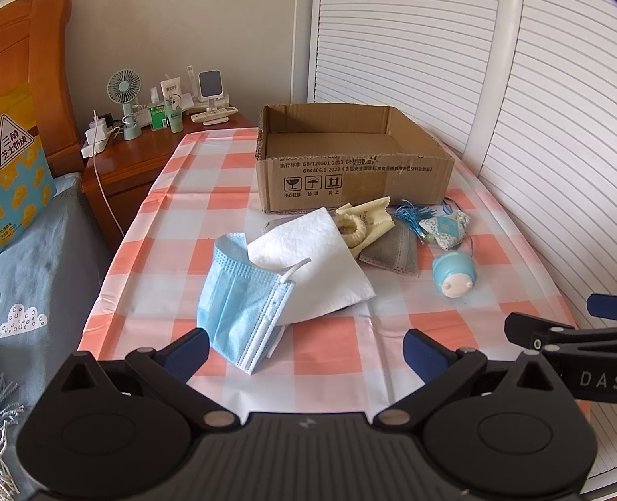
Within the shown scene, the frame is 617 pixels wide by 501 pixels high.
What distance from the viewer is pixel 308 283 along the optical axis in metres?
0.27

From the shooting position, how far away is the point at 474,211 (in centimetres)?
39.5

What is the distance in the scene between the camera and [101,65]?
64.7 centimetres

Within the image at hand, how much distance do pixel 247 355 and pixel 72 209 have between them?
2.004 ft

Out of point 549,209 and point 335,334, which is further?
point 549,209

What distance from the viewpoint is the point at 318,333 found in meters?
0.25

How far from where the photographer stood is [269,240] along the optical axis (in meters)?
0.31

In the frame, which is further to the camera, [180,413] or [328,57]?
[328,57]

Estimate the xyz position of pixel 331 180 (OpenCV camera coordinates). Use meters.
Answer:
(0.027, -0.082, 0.345)

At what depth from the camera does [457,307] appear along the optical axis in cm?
27.4

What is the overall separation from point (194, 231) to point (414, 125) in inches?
14.99

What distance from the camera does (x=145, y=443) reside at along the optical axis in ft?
0.14

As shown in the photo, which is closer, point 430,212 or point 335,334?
point 335,334

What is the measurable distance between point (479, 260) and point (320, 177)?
0.717 ft

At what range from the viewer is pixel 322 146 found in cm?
49.6

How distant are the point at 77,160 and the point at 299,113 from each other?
0.65 m

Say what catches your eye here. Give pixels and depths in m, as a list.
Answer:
- round blue toy (454, 274): 0.261 m
- blue face mask (238, 304): 0.210 m
- white tissue (310, 264): 0.282 m
- grey mask (392, 252): 0.312 m
- cream scrunchie (352, 228): 0.326 m
- wooden nightstand (138, 156): 0.618 m

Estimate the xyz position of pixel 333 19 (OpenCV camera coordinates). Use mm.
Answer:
(84, -781, 776)
